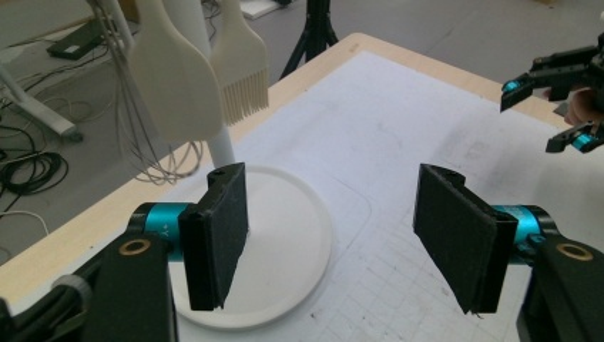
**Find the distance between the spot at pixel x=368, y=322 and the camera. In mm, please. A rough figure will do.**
311 millimetres

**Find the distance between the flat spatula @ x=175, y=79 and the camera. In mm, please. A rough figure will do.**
152 millimetres

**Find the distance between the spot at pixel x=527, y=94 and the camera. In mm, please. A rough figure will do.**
363 millimetres

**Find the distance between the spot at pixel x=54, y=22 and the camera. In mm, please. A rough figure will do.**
1432 millimetres

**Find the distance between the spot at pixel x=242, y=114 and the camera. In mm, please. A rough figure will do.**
193 millimetres

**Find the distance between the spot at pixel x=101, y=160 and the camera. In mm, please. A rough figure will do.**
1295 millimetres

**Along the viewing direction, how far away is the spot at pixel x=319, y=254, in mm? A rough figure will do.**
347 millimetres

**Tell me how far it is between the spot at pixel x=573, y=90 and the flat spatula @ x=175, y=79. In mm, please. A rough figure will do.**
428 millimetres

